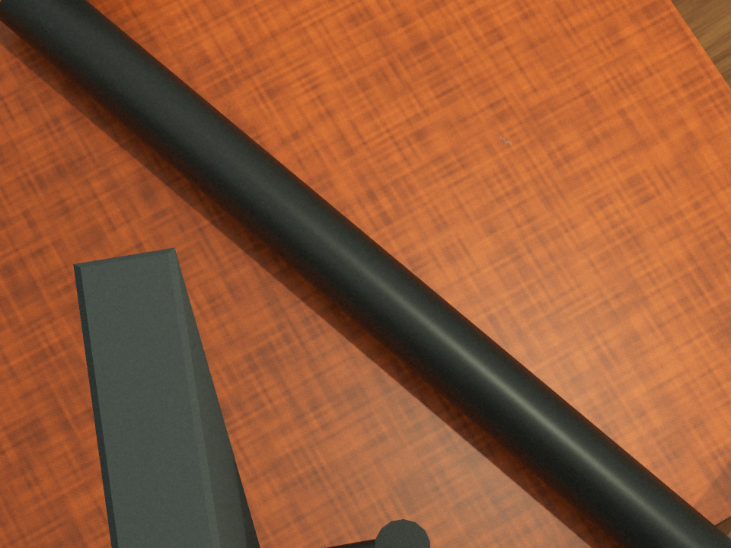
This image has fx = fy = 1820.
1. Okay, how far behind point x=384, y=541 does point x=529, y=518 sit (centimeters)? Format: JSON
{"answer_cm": 23.8}
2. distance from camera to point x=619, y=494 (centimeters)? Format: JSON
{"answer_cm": 56.7}
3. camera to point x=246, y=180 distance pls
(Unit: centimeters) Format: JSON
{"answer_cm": 59.6}
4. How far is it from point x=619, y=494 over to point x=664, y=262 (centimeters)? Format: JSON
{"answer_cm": 9.1}
